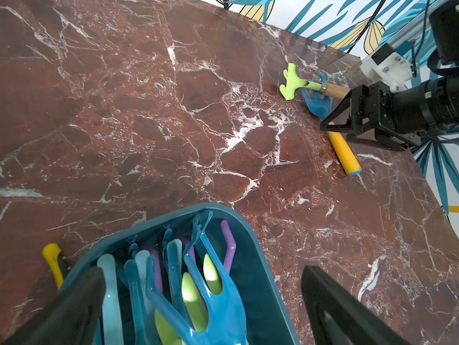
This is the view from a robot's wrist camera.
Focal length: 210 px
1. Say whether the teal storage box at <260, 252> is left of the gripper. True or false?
false
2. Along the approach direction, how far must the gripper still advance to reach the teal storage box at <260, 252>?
around 2.8 inches
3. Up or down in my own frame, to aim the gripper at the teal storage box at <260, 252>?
down
